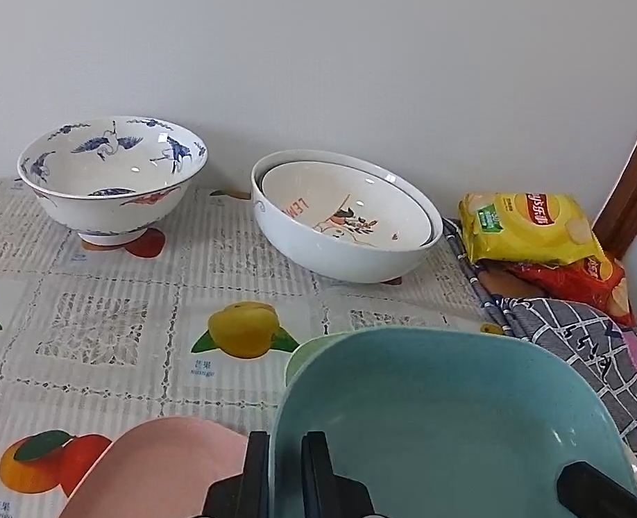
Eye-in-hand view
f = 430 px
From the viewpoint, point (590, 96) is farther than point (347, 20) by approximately 87 mm.
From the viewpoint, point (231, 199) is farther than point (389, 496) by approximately 358 mm.
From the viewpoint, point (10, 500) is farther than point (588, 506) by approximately 57 mm.
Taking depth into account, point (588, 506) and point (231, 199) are 450 mm apart.
